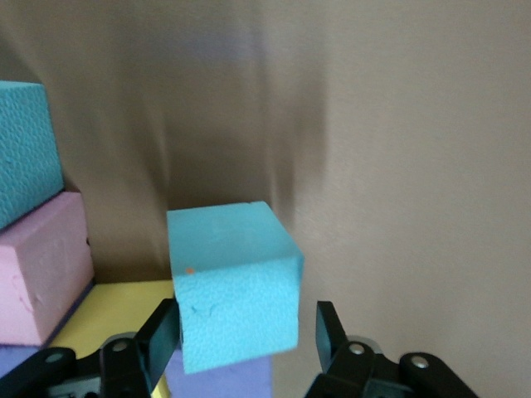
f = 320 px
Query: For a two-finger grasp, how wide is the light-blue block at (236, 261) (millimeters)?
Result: roughly 54 mm
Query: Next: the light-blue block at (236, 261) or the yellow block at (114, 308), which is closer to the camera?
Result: the light-blue block
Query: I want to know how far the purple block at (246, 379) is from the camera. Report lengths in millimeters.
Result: roughly 173 mm
